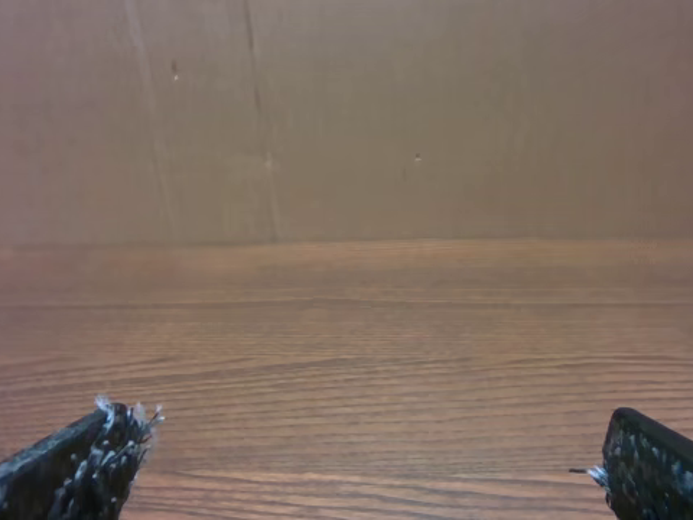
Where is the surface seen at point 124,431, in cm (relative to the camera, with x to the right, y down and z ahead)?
(-4.2, 3.3, 9.2)

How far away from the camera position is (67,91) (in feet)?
1.96

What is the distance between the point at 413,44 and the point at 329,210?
0.745 ft

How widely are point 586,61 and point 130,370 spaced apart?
56.9 cm

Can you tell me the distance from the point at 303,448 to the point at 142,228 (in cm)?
46.2

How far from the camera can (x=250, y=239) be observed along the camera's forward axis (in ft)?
2.15

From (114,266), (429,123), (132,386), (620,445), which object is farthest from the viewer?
(114,266)

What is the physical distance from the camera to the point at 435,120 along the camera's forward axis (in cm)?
56.0

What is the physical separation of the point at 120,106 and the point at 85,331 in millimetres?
288

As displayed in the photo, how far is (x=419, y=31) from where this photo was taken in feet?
1.71

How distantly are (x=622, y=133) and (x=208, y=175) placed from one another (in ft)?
1.71

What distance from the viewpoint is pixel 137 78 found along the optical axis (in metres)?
0.58

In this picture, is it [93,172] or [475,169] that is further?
[93,172]

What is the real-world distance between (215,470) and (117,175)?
464 mm

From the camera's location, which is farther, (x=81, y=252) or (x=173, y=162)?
(x=81, y=252)

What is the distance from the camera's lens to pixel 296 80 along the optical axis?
0.56 meters

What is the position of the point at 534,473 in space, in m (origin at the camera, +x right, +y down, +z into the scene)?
(0.119, 0.134, 0.286)

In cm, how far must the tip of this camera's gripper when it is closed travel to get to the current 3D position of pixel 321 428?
26.0

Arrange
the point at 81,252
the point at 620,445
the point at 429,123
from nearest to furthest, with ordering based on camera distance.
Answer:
the point at 620,445 → the point at 429,123 → the point at 81,252

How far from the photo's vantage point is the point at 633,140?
1.771 ft

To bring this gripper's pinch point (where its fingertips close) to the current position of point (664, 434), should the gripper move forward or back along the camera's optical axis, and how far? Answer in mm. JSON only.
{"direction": "back", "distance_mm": 19}

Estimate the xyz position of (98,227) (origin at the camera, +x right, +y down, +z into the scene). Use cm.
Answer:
(-34.4, -4.6, 67.5)

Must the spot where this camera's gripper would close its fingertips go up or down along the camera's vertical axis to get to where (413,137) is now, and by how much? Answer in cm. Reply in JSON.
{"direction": "up", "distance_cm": 18.5}

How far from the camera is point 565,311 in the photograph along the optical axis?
1.455 feet

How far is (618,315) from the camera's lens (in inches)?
16.85

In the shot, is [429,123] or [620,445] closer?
[620,445]

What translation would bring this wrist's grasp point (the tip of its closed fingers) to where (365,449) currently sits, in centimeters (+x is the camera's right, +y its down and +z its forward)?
(0.7, 9.4, 22.2)
